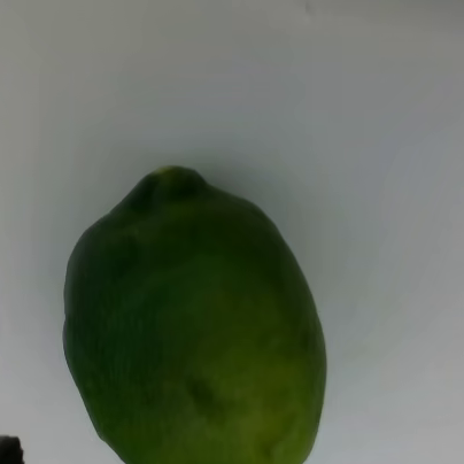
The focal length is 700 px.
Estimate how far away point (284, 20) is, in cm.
21.1
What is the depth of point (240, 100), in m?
0.212
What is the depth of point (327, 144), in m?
0.218
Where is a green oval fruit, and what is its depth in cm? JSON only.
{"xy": [194, 339], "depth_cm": 15.7}
